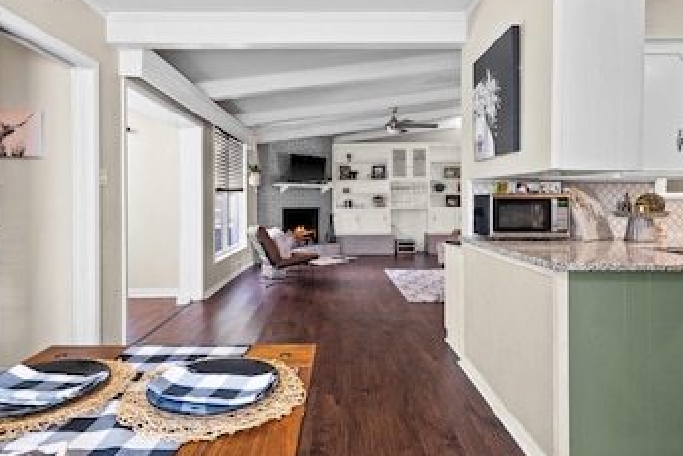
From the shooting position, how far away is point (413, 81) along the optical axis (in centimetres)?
596

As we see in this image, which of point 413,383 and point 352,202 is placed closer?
point 413,383

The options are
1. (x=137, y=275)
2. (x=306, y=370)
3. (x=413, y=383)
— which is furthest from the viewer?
(x=137, y=275)

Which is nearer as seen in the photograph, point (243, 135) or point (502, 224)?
point (502, 224)

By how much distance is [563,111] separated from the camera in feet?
6.77

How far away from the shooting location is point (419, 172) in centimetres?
987

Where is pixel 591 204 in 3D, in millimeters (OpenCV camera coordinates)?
(1551, -156, 3073)

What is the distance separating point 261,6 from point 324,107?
3.56m

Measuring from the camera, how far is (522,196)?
9.53 ft

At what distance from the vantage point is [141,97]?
4150 mm

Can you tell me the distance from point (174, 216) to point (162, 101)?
2.03 m

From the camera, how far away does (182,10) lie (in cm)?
324

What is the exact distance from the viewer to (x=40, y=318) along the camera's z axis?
3.28 m

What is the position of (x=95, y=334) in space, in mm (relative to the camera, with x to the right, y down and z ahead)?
(-1530, 654, 3086)

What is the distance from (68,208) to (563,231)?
10.00 ft

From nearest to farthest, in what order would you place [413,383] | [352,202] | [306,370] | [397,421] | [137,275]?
[306,370], [397,421], [413,383], [137,275], [352,202]

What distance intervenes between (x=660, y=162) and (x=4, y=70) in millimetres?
4042

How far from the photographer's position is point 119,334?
11.4ft

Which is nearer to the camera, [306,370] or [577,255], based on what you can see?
[306,370]

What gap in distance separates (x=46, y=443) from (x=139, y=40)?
10.1ft

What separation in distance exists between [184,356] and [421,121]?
7.77m

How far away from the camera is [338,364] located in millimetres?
3468

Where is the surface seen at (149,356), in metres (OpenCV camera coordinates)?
(-0.49, 0.32, 1.26)
